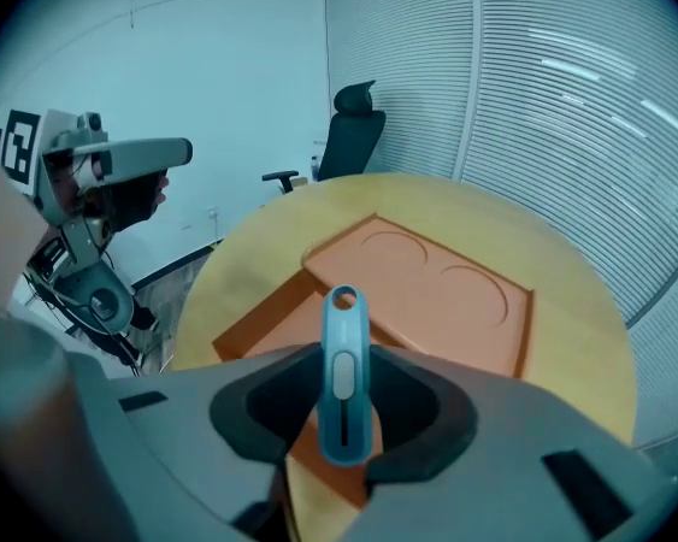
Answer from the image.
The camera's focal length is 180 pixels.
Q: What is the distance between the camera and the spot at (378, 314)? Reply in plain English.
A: The depth is 16.5 cm.
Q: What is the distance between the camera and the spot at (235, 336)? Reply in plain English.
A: The depth is 18.2 cm.
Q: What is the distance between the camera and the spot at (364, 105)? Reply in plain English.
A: The depth is 69.9 cm.
